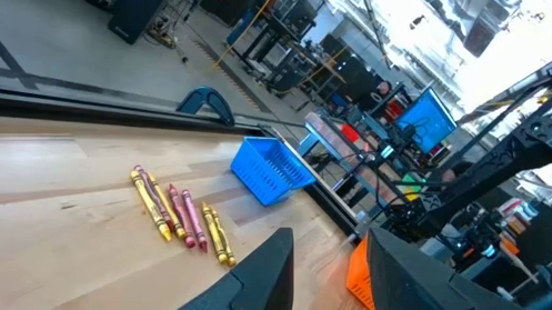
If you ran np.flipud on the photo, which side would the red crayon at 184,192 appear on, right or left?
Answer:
left
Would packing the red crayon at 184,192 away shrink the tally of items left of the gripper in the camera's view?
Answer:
yes
